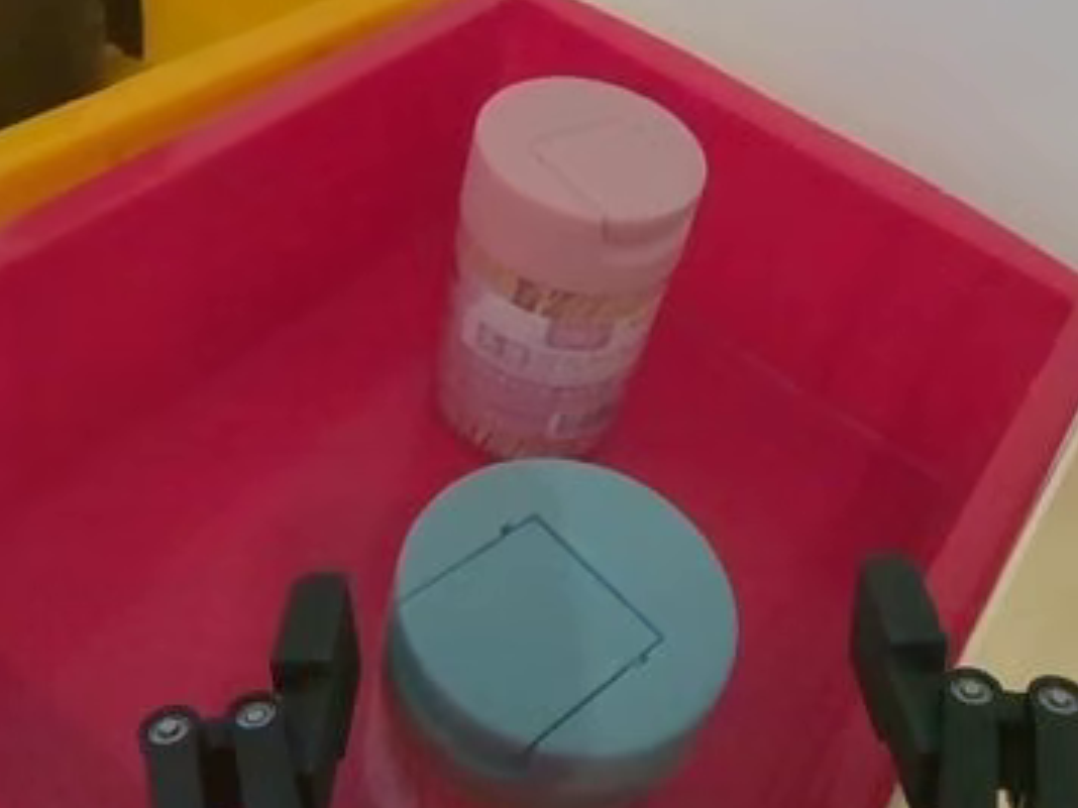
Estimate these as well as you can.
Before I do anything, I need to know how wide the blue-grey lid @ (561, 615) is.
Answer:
5 centimeters
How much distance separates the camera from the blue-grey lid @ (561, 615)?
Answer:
16 centimeters
